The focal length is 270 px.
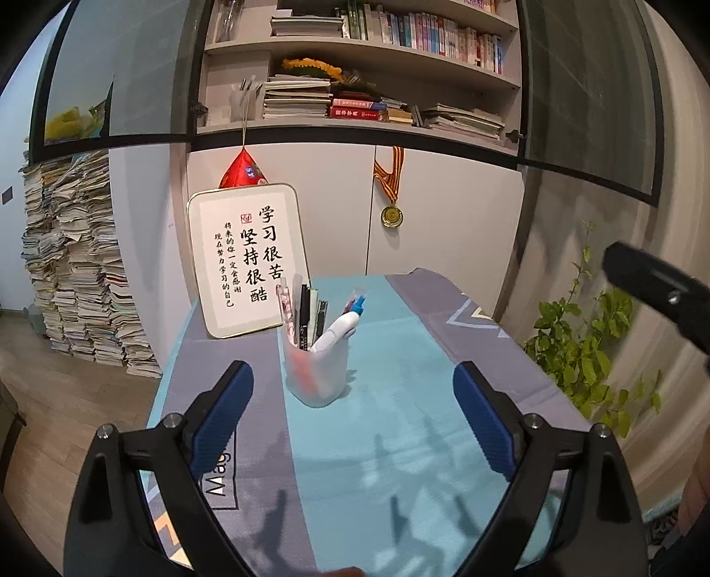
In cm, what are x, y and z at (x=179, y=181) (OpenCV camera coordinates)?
(-47.6, -29.2, 58.1)

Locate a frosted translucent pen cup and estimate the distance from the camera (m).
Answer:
(316, 371), 0.278 m

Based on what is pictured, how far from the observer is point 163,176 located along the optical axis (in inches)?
20.69

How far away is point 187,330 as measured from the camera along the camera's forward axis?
1.330ft

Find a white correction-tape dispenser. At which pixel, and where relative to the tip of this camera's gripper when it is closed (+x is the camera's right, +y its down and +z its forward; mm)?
(340, 333), offset (-16, 9, 138)

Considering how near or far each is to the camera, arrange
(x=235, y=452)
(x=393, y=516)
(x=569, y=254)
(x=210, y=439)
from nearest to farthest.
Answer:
(x=210, y=439) → (x=393, y=516) → (x=235, y=452) → (x=569, y=254)

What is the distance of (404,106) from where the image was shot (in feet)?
2.510

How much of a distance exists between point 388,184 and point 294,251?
1.241ft

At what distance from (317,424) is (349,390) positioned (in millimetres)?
68

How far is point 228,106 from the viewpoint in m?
0.593

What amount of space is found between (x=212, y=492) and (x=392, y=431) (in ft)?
0.691

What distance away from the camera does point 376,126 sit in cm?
63.7

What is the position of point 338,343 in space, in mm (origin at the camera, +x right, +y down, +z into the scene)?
(-19, 56, 281)

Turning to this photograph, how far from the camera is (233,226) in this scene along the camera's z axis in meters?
0.403

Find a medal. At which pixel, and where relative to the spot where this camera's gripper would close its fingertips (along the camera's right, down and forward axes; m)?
[392, 215], offset (0.101, -0.241, 0.606)

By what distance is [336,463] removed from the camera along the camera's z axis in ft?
0.790

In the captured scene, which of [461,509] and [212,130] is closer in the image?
[461,509]

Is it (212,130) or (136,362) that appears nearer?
(212,130)

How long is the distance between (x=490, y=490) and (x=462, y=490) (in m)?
0.033

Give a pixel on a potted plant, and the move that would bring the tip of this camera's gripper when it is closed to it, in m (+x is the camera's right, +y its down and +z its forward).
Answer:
[581,337], offset (0.645, 0.103, 0.439)

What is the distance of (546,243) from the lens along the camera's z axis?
78.3cm

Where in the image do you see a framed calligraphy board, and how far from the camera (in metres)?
(249, 262), 0.418 metres
